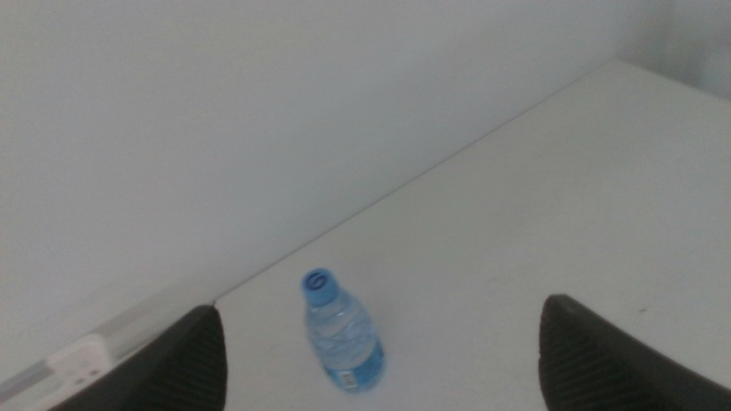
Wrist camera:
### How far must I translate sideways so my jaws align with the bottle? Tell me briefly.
From here, 2.7 cm to the left.

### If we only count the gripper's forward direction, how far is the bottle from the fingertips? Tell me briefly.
Still 30.8 cm.

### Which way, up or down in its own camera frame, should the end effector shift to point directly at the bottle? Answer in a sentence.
It's down.

